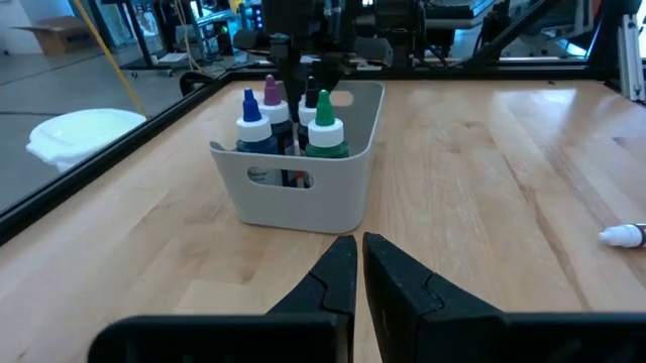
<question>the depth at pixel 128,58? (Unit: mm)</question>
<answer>4257 mm.</answer>
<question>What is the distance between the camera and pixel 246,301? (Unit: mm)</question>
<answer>239 mm.</answer>
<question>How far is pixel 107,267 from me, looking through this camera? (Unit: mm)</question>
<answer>276 mm.</answer>
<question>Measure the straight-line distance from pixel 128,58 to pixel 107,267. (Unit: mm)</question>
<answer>4960 mm.</answer>
